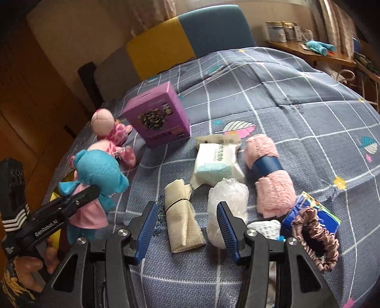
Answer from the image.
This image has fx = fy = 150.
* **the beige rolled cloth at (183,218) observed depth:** 18cm
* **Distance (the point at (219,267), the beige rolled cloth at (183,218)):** 8cm
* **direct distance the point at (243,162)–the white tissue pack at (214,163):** 5cm
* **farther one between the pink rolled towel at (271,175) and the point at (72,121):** The point at (72,121)
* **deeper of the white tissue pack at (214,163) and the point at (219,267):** The white tissue pack at (214,163)
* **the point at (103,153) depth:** 19cm
